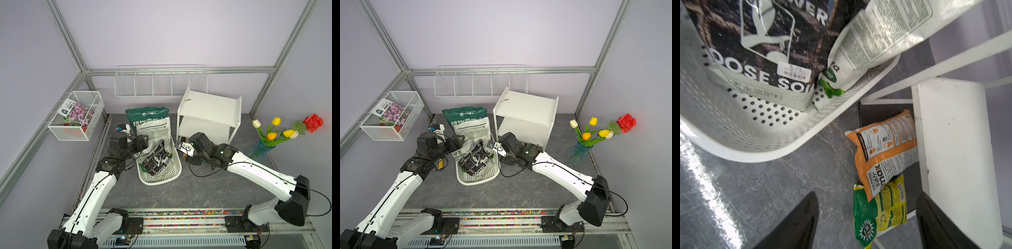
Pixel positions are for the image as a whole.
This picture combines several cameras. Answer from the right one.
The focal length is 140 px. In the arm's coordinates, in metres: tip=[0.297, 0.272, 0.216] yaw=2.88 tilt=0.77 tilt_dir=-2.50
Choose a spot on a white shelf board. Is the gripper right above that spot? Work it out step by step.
White shelf board: at (954, 150)
Spot straight below the gripper: (811, 159)
Offset right in the picture ≈ 0.172 m
Offset up in the picture ≈ 0.024 m
Picture right, in the arm's axes = (cos(yaw), sin(yaw)) = (cos(2.88), sin(2.88)) = (-0.966, 0.259)
Picture up, in the arm's axes = (-sin(yaw), cos(yaw)) = (-0.259, -0.966)
Move = offset right × picture right + offset up × picture up = 0.172 × (-0.966, 0.259) + 0.024 × (-0.259, -0.966) = (-0.172, 0.021) m
New position = tip + move = (0.297, 0.272) + (-0.172, 0.021) = (0.125, 0.293) m
Length of the move = √((-0.172)² + 0.021²) = 0.173 m
Lined up (within 0.02 m)? 0.173 ≥ 0.02, so no
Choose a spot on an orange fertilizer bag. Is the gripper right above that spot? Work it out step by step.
Orange fertilizer bag: at (883, 150)
Spot straight below the gripper: (811, 159)
Offset right in the picture ≈ 0.127 m
Offset up in the picture ≈ 0.016 m
Picture right, in the arm's axes = (cos(yaw), sin(yaw)) = (cos(2.88), sin(2.88)) = (-0.966, 0.259)
Picture up, in the arm's axes = (-sin(yaw), cos(yaw)) = (-0.259, -0.966)
Move = offset right × picture right + offset up × picture up = 0.127 × (-0.966, 0.259) + 0.016 × (-0.259, -0.966) = (-0.127, 0.017) m
New position = tip + move = (0.297, 0.272) + (-0.127, 0.017) = (0.170, 0.289) m
Length of the move = √((-0.127)² + 0.017²) = 0.128 m
Lined up (within 0.02 m)? 0.128 ≥ 0.02, so no
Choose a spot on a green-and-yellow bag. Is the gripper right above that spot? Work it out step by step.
Green-and-yellow bag: at (879, 212)
Spot straight below the gripper: (811, 159)
Offset right in the picture ≈ 0.125 m
Offset up in the picture ≈ -0.098 m
Picture right, in the arm's axes = (cos(yaw), sin(yaw)) = (cos(2.88), sin(2.88)) = (-0.966, 0.259)
Picture up, in the arm's axes = (-sin(yaw), cos(yaw)) = (-0.259, -0.966)
Move = offset right × picture right + offset up × picture up = 0.125 × (-0.966, 0.259) + (-0.098) × (-0.259, -0.966) = (-0.095, 0.127) m
New position = tip + move = (0.297, 0.272) + (-0.095, 0.127) = (0.202, 0.399) m
Length of the move = √((-0.095)² + 0.127²) = 0.159 m
Lined up (within 0.02 m)? 0.159 ≥ 0.02, so no
